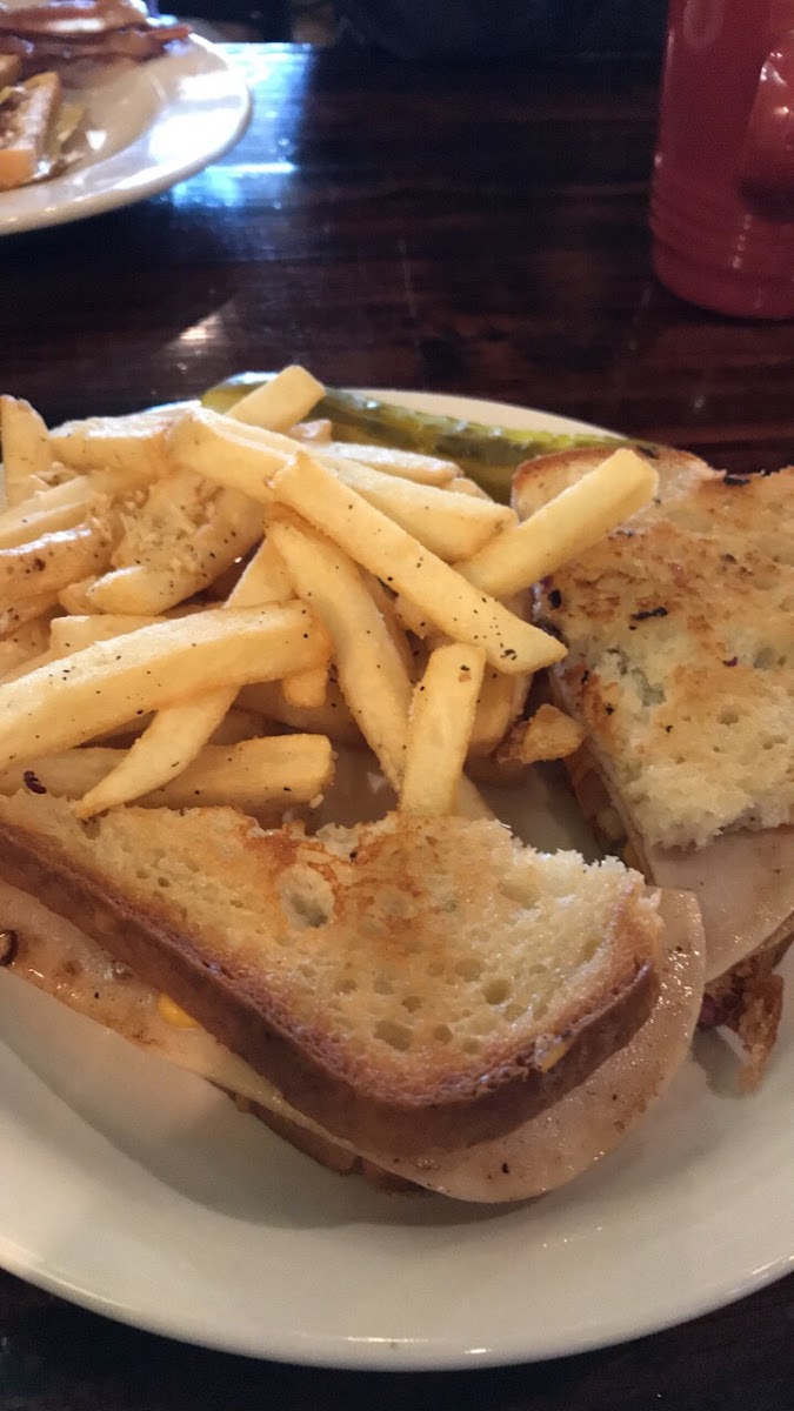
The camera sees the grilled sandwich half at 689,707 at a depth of 0.211 metres.
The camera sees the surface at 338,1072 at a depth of 0.171 metres.
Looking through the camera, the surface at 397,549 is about 0.200 metres away.
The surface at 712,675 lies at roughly 0.214 metres from the camera.
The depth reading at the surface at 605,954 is 0.180 metres.
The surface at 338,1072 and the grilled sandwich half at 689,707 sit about 0.082 metres from each other.
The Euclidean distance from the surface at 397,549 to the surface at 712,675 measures 0.056 metres.
